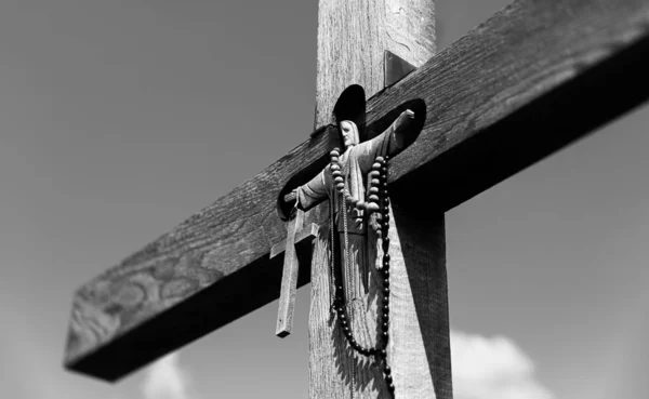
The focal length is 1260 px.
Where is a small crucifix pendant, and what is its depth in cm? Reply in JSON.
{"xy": [290, 268], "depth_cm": 146.0}
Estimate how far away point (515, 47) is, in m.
1.23
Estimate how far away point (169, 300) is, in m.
1.60
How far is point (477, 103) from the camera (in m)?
1.27
